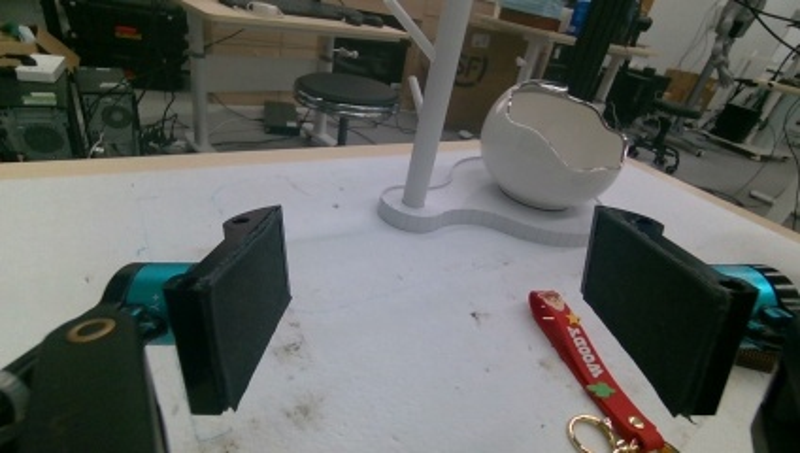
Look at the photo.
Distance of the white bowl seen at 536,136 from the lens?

The depth is 345 millimetres.

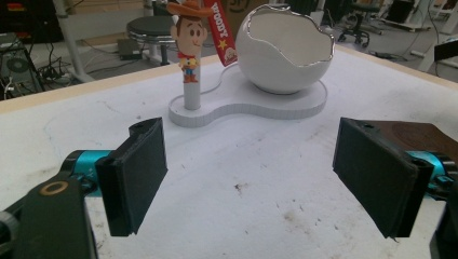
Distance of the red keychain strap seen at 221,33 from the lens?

The depth is 259 millimetres.

